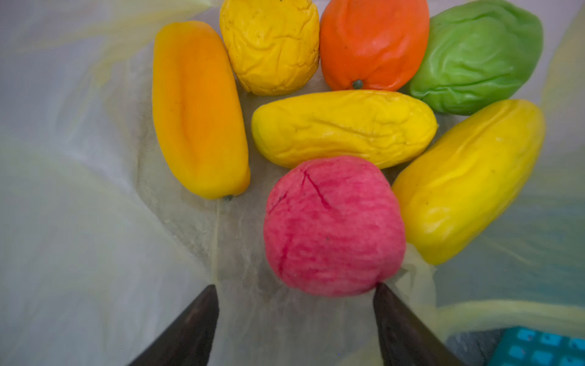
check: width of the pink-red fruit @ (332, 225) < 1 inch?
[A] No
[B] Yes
[A] No
